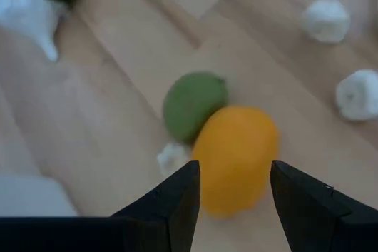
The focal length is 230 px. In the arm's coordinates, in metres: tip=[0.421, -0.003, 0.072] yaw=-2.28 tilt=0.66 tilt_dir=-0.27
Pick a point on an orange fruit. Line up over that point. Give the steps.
Orange fruit: at (234, 158)
Going straight down, the gripper lands at: (251, 172)
Gap right in the picture ≈ -0.009 m
Gap up in the picture ≈ 0.008 m
Picture right, in the arm's axes = (cos(yaw), sin(yaw)) = (cos(-2.28), sin(-2.28)) = (-0.651, -0.759)
Picture up, in the arm's axes = (-sin(yaw), cos(yaw)) = (0.759, -0.651)
Move = gap right × picture right + gap up × picture up = -0.009 × (-0.651, -0.759) + 0.008 × (0.759, -0.651) = (0.012, 0.002) m
New position = tip + move = (0.421, -0.003) + (0.012, 0.002) = (0.433, -0.001) m
Distance to move = √(0.012² + 0.002²) = 0.012 m
Lined up already (within 0.02 m)? 0.012 < 0.02, so yes
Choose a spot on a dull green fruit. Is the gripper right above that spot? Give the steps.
Dull green fruit: at (192, 105)
Going straight down, the gripper lands at: (251, 172)
Gap right in the picture ≈ -0.044 m
Gap up in the picture ≈ 0.051 m
Picture right, in the arm's axes = (cos(yaw), sin(yaw)) = (cos(-2.28), sin(-2.28)) = (-0.651, -0.759)
Picture up, in the arm's axes = (-sin(yaw), cos(yaw)) = (0.759, -0.651)
Move = gap right × picture right + gap up × picture up = -0.044 × (-0.651, -0.759) + 0.051 × (0.759, -0.651) = (0.067, 0.000) m
New position = tip + move = (0.421, -0.003) + (0.067, 0.000) = (0.488, -0.003) m
Distance to move = √(0.067² + 0.000²) = 0.067 m
Lined up (within 0.02 m)? 0.067 ≥ 0.02, so no
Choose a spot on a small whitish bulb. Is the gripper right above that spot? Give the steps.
Small whitish bulb: at (172, 155)
Going straight down, the gripper lands at: (251, 172)
Gap right in the picture ≈ -0.066 m
Gap up in the picture ≈ 0.016 m
Picture right, in the arm's axes = (cos(yaw), sin(yaw)) = (cos(-2.28), sin(-2.28)) = (-0.651, -0.759)
Picture up, in the arm's axes = (-sin(yaw), cos(yaw)) = (0.759, -0.651)
Move = gap right × picture right + gap up × picture up = -0.066 × (-0.651, -0.759) + 0.016 × (0.759, -0.651) = (0.055, 0.040) m
New position = tip + move = (0.421, -0.003) + (0.055, 0.040) = (0.476, 0.037) m
Distance to move = √(0.055² + 0.040²) = 0.068 m
Lined up (within 0.02 m)? 0.068 ≥ 0.02, so no
